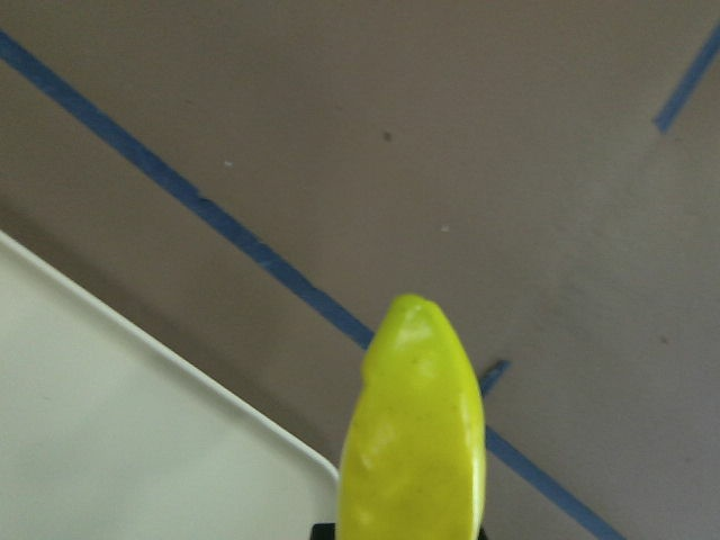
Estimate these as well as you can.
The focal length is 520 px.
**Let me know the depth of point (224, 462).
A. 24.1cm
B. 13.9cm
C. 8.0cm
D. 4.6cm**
A.

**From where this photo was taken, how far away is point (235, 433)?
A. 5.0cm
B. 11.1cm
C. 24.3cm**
C.

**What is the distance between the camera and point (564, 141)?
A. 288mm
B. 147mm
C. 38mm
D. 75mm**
A.

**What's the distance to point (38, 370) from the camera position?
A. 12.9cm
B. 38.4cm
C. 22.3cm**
C.

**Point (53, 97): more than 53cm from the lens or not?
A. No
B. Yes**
A.

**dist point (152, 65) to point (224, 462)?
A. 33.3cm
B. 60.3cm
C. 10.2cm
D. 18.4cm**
D.

